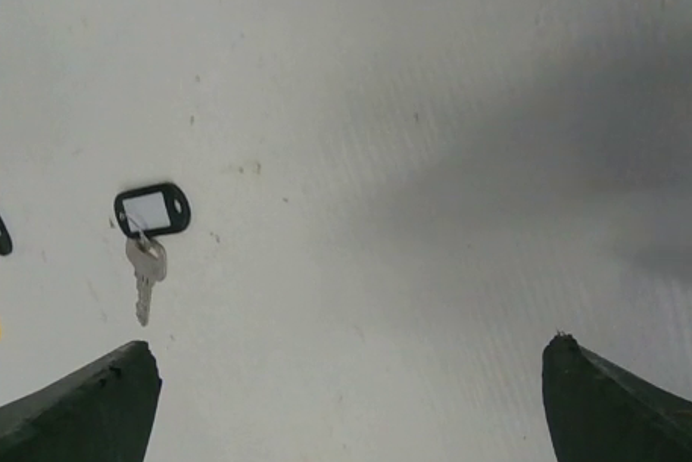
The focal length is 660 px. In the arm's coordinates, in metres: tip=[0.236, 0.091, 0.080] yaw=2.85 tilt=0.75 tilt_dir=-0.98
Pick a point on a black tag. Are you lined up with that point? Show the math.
Black tag: at (153, 212)
Going straight down, the gripper lands at: (478, 254)
Error right in the picture ≈ -0.152 m
Error up in the picture ≈ -0.016 m, ignoring height (the point only appears above the landing spot because of the viewpoint)
Picture right, in the arm's axes = (cos(yaw), sin(yaw)) = (cos(2.85), sin(2.85)) = (-0.958, 0.287)
Picture up, in the arm's axes = (-sin(yaw), cos(yaw)) = (-0.287, -0.958)
Move = error right × picture right + error up × picture up = -0.152 × (-0.958, 0.287) + (-0.016) × (-0.287, -0.958) = (0.150, -0.028) m
Target = tip + move = (0.236, 0.091) + (0.150, -0.028) = (0.386, 0.063) m
Distance to move = √(0.150² + (-0.028)²) = 0.153 m
Lined up (within 0.02 m)? 0.153 ≥ 0.02, so no
